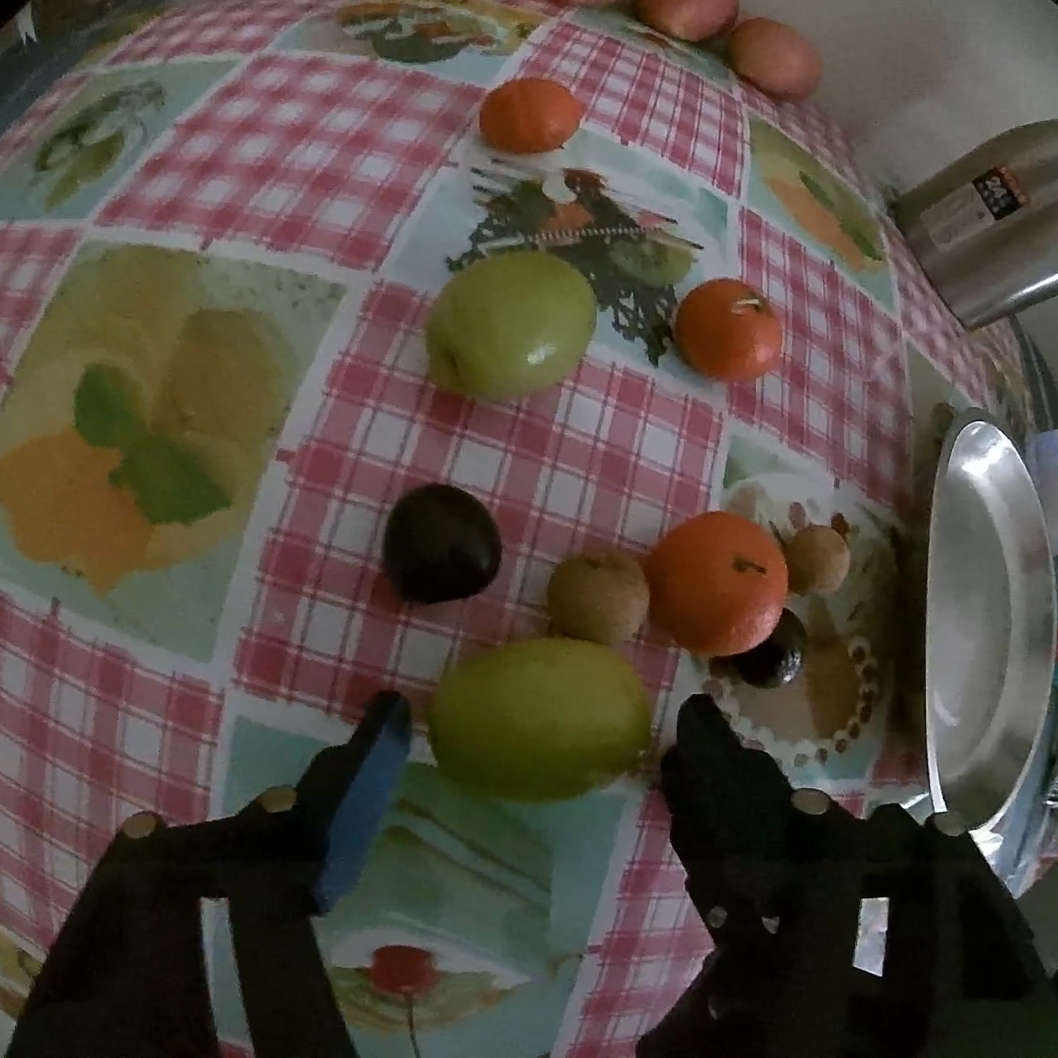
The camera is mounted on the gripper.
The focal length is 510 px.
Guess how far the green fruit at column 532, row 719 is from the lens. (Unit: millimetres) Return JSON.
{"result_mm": 101}
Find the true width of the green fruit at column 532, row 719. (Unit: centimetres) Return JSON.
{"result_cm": 4.9}
